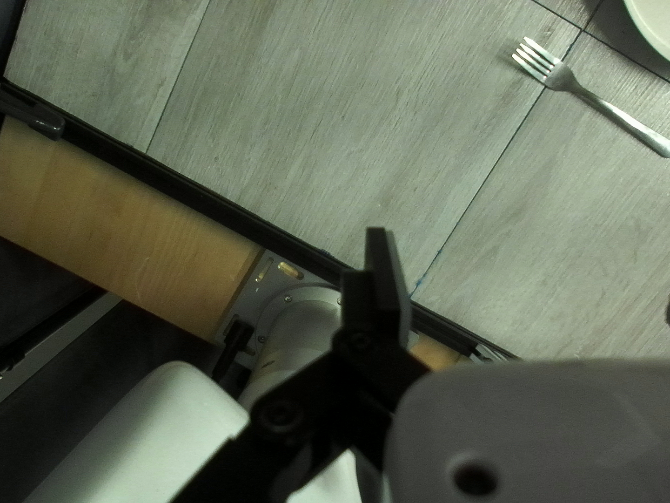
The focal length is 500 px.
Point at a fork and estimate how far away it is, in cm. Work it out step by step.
Pixel: (573, 83)
Edges: (517, 47), (668, 158)
Size in the image = sqrt((668 - 517)^2 + (158 - 47)^2) = 187 px
Physical size: about 17.6 cm
Depth = focal length * physical size / size in the image = 500 * 17.6 / 187 = 47.1 cm
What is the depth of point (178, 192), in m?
0.503
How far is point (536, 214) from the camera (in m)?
0.494
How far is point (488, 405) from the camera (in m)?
0.074
